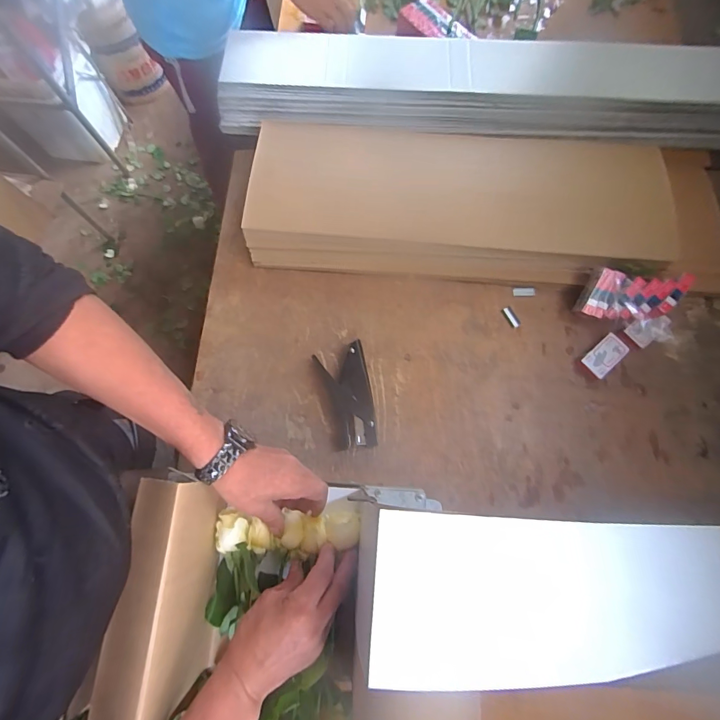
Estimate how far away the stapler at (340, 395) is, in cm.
54.6
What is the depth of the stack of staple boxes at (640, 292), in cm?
56.5
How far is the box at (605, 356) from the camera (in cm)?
56.7
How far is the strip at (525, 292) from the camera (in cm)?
60.2
